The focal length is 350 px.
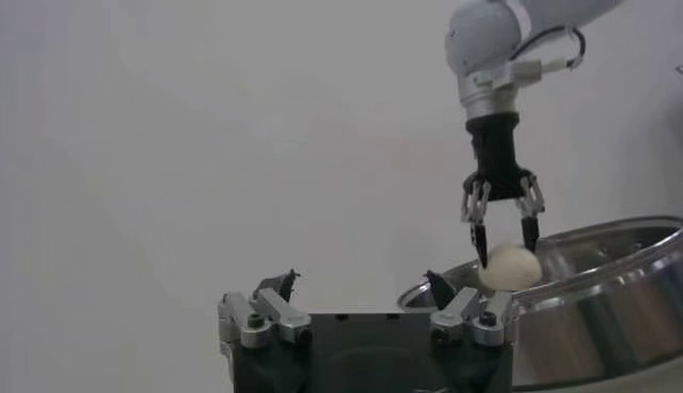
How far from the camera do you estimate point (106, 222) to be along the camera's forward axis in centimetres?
61.0

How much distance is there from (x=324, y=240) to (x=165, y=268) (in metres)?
0.29

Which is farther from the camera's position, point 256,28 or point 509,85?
point 256,28

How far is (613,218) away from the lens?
764 millimetres

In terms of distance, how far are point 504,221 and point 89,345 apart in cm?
80.2

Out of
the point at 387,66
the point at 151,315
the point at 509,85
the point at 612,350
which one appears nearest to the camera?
the point at 612,350

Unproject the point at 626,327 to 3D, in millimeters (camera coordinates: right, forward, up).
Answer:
(212, 259, -96)

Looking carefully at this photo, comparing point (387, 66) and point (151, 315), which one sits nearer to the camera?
point (151, 315)

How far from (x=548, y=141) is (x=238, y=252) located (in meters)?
0.70

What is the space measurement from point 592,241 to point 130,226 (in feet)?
2.35

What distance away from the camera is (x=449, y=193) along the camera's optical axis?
720mm

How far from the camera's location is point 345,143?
27.65 inches

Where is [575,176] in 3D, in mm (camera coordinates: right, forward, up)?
(513, 769, 47)

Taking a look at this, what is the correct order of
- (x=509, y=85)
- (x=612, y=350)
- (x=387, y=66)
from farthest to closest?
(x=387, y=66) → (x=509, y=85) → (x=612, y=350)

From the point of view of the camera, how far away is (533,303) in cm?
27.1

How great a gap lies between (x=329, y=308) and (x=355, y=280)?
7.1 centimetres

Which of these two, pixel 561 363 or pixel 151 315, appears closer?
pixel 561 363

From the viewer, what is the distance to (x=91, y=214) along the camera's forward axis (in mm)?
608

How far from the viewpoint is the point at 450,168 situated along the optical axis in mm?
729

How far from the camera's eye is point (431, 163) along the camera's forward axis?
72.4cm

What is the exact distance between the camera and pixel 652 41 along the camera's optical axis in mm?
864

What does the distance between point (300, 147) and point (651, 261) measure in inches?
21.56

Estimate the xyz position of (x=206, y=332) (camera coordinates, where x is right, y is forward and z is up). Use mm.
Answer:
(-240, 613, -236)
